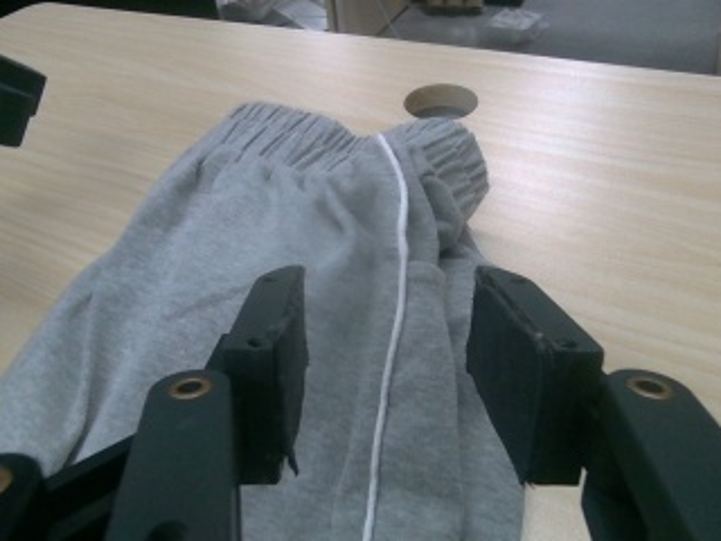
Given the spot at pixel (x=221, y=37) and the shorts @ (x=363, y=280), return the one closer to the camera. Reply in plain English. -> The nearer to the camera, of the spot at pixel (x=221, y=37) and the shorts @ (x=363, y=280), is the shorts @ (x=363, y=280).
In this picture, how far from the camera is the spot at pixel (x=271, y=298)? Reply in plain English. -> Relative to the camera, the spot at pixel (x=271, y=298) sits at a depth of 8.8 cm.
Of the two, the spot at pixel (x=314, y=129) and the spot at pixel (x=246, y=242), which is closest to the camera? Reply in plain English. -> From the camera's viewpoint, the closer of the spot at pixel (x=314, y=129) and the spot at pixel (x=246, y=242) is the spot at pixel (x=246, y=242).
So is the spot at pixel (x=323, y=228) further from the camera than 40 cm, would you say? -> No
Based on this photo, what's the distance between the spot at pixel (x=221, y=37) and the shorts @ (x=363, y=280)? Reply in plain English. -> As the crow flies, the spot at pixel (x=221, y=37) to the shorts @ (x=363, y=280) is 38.0 cm.
